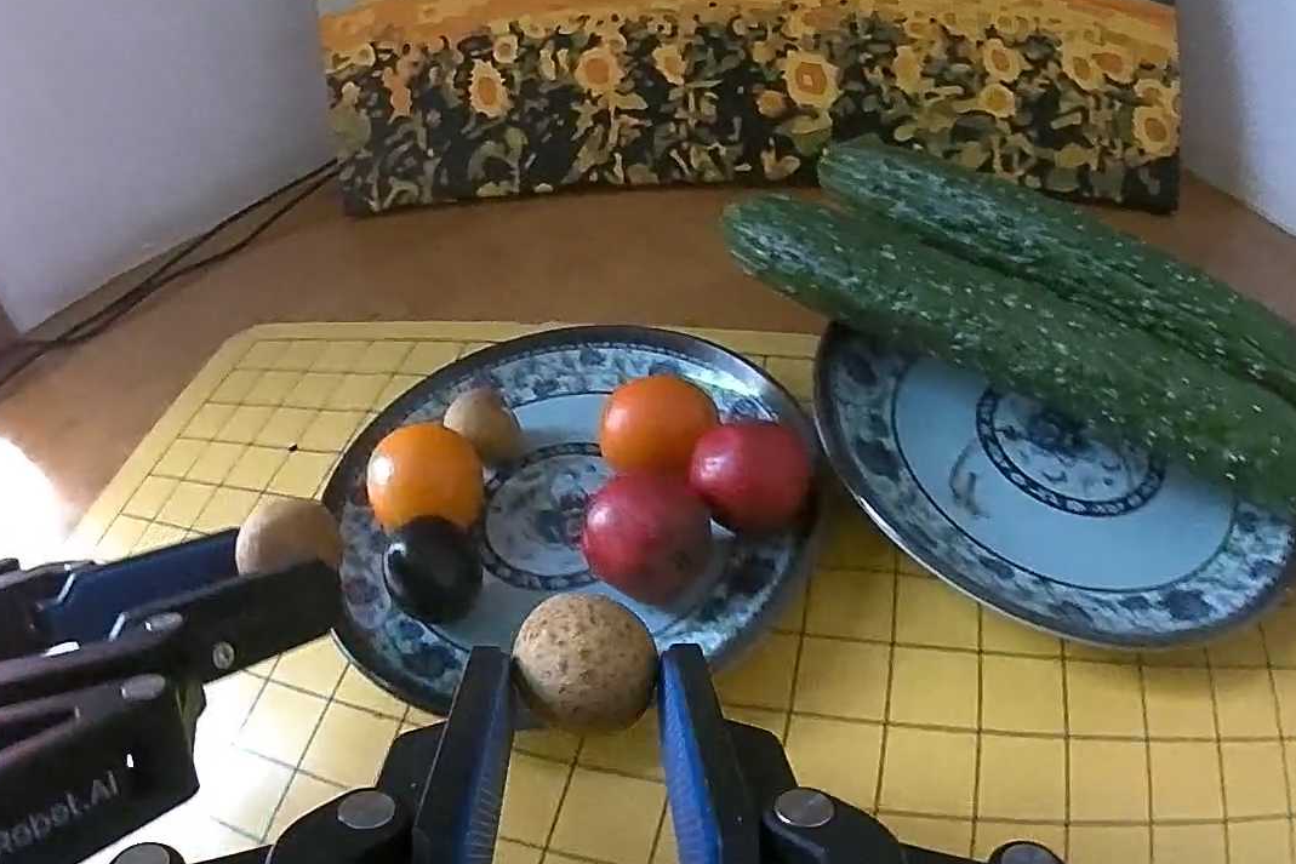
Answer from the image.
Measure the width of the round tan speckled fruit located at [584, 654] from the image. Report lengths in millimeters. Just the number.
Answer: 22
The blue-patterned plate located at [1089, 539] is how far from the camera (millimeters)? Just the number.
Answer: 176
How far from the camera would you say the round tan speckled fruit located at [584, 654] is (millimeters)? Just the number.
Answer: 113
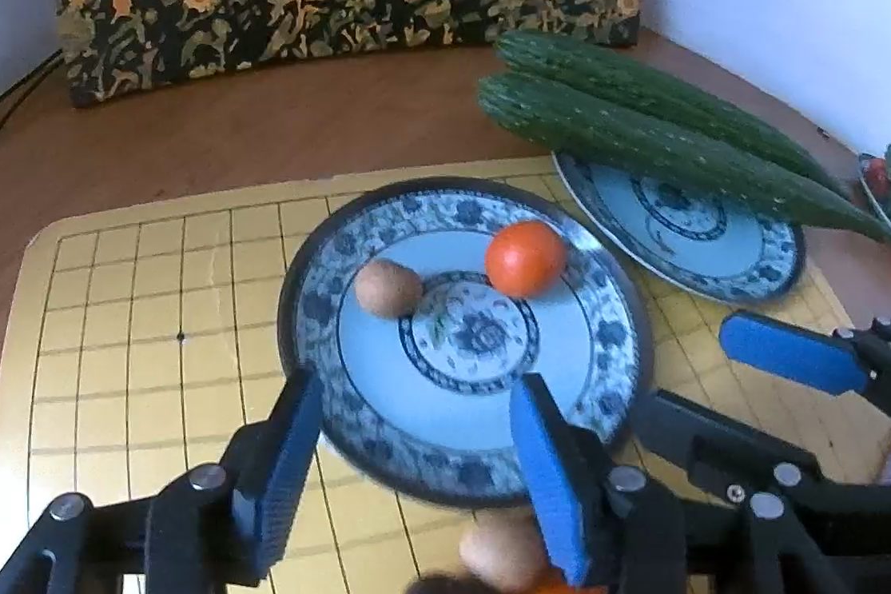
Measure the width of the orange located at [523, 254] from the image. Report lengths in millimeters. Just the number.
Answer: 33
The orange located at [523, 254] is how far from the camera (millimeters)? Just the number.
Answer: 187
How far from the camera would you say the blue patterned plate located at [714, 250] is (millimeters)? Just the number.
Answer: 237
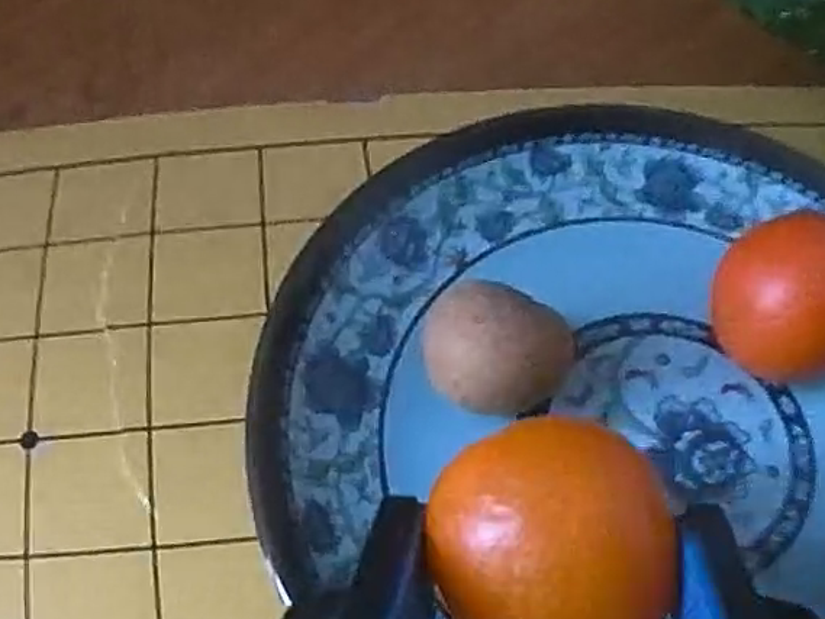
Measure the width of the small brown fruit located at [495, 350] from the image. Report lengths in millimeters. Just the number.
Answer: 25
The blue patterned plate located at [608, 213] is how far from the camera (millimeters)? Just the number.
Answer: 187
How far from the camera would you say the small brown fruit located at [495, 350] is (millimeters)? Just the number.
Answer: 142
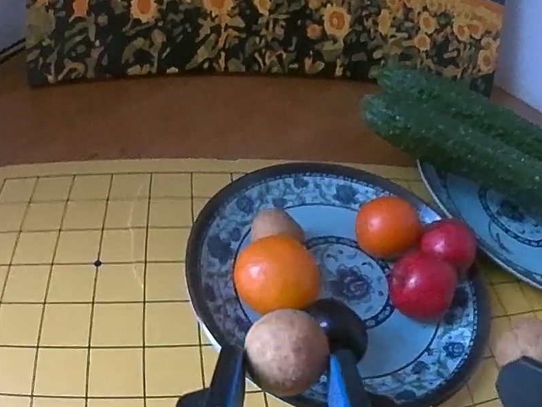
The yellow grid board is how far from the camera (millimeters)? Just the number.
Answer: 149
How far from the camera would you say the round brown fruit located at [271, 223] is (millimeters)? Just the number.
Answer: 186
